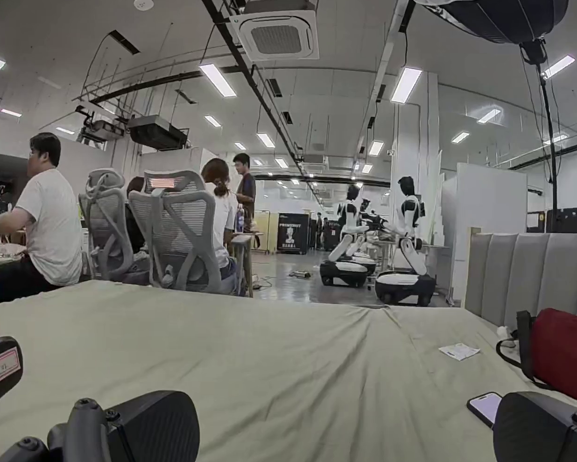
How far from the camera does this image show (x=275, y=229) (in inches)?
280.09

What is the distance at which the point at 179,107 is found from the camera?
21.523ft

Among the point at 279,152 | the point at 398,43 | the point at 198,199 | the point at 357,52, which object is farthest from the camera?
the point at 279,152

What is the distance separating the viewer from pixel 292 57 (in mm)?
3283

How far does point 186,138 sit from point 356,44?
16.124 feet

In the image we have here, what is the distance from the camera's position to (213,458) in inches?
10.15

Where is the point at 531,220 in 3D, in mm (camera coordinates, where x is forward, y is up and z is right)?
(3227, 319, 4084)

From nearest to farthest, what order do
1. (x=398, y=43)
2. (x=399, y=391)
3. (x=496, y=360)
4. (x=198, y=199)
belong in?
1. (x=399, y=391)
2. (x=496, y=360)
3. (x=198, y=199)
4. (x=398, y=43)

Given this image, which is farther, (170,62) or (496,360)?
(170,62)

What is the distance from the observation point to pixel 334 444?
288 millimetres

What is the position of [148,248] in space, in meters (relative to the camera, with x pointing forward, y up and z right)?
(1.308, -0.070, -0.748)

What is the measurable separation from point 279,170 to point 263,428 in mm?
7589

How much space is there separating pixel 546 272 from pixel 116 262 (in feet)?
7.342

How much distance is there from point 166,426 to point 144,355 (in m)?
0.594

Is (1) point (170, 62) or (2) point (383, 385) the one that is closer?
(2) point (383, 385)

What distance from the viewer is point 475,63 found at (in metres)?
3.890

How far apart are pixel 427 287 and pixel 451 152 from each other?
15.883 ft

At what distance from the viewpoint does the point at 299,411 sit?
0.371m

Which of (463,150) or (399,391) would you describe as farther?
(463,150)

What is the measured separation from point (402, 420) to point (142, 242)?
192.1 cm

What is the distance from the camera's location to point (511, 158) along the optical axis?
5.344 m

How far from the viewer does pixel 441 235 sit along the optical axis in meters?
3.169

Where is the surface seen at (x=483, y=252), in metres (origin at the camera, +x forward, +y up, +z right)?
(0.849, -0.068, 0.763)
